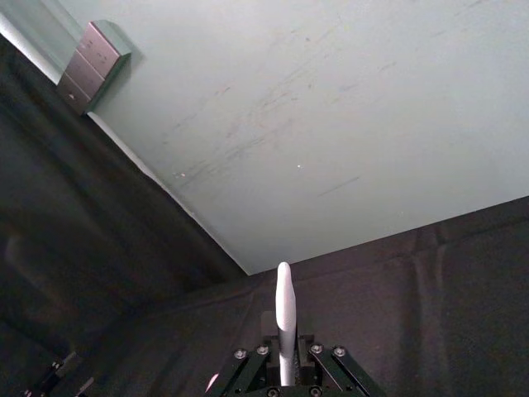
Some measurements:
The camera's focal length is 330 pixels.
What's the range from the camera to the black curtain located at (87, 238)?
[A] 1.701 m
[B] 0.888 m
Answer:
[B]
